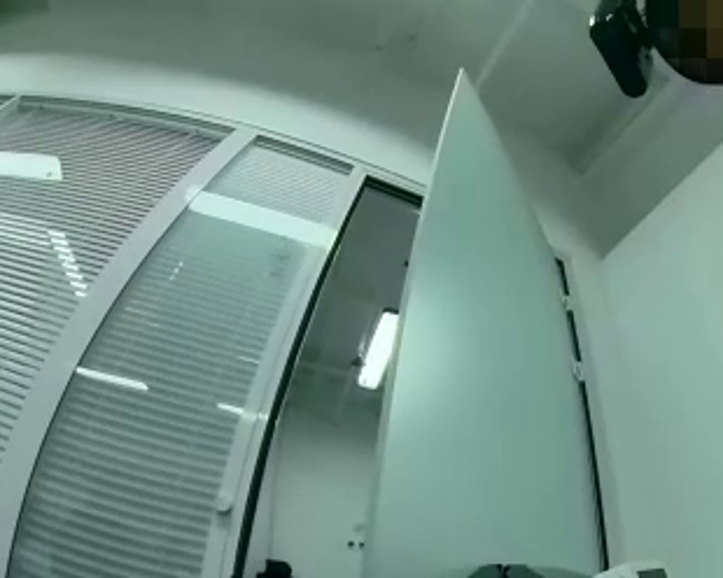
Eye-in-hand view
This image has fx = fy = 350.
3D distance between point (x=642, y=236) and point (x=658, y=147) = 94.3 centimetres.
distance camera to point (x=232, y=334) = 82.9 centimetres.
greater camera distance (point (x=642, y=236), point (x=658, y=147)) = Point (x=658, y=147).
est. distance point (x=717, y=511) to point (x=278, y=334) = 123.0 centimetres.
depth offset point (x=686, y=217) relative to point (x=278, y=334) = 17.0 centimetres.
